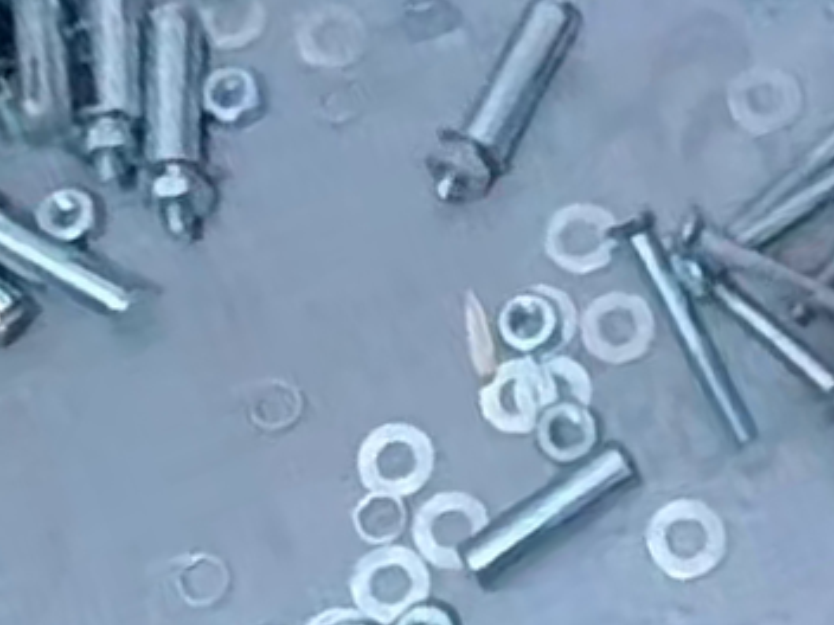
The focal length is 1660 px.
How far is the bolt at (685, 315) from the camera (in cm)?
35.7
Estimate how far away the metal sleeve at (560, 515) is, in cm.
34.4
